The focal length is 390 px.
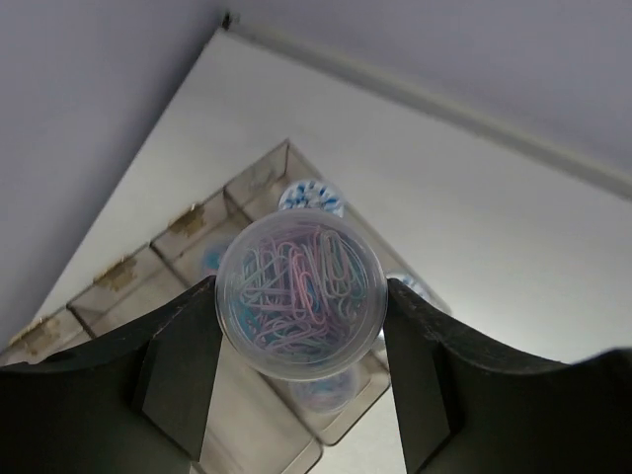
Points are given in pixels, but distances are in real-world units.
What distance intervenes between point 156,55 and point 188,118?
7.1 centimetres

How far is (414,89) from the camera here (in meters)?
0.50

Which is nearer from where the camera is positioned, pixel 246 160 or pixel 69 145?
pixel 69 145

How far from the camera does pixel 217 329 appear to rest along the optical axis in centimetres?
13.4

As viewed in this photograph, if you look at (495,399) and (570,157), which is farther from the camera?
(570,157)

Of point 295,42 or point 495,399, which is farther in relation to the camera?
point 295,42

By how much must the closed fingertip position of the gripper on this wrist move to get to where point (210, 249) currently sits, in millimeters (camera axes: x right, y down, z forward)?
(-91, -10, 196)

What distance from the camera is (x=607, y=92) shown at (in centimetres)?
40.5

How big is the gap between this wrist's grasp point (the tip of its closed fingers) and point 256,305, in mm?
26

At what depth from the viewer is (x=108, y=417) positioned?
0.07m

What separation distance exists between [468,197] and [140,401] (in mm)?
434

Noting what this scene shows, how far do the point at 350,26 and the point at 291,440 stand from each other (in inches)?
17.97

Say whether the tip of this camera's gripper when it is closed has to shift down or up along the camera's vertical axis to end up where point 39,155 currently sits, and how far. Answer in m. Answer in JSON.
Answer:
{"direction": "up", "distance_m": 0.089}

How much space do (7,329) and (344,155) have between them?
379 millimetres

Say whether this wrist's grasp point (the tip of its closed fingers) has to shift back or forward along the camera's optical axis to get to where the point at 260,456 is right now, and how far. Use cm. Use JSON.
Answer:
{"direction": "forward", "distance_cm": 19.4}

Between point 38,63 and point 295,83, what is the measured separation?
0.881 ft

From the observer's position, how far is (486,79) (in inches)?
17.63

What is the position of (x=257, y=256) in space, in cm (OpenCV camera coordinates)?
(-2.1, 0.5, 13.2)

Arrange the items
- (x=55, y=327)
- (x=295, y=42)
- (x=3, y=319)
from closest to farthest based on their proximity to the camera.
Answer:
(x=55, y=327) < (x=3, y=319) < (x=295, y=42)

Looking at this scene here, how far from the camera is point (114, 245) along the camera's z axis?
388mm

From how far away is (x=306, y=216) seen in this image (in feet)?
0.43

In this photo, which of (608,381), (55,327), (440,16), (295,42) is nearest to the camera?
(608,381)

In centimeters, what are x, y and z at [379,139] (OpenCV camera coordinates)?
(7.3, -12.3, 46.1)

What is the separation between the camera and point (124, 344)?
0.08m

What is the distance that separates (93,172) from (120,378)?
1.263 ft

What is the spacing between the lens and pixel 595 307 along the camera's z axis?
42.4 cm

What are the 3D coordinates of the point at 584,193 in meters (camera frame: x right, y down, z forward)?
(0.327, -0.061, 0.471)
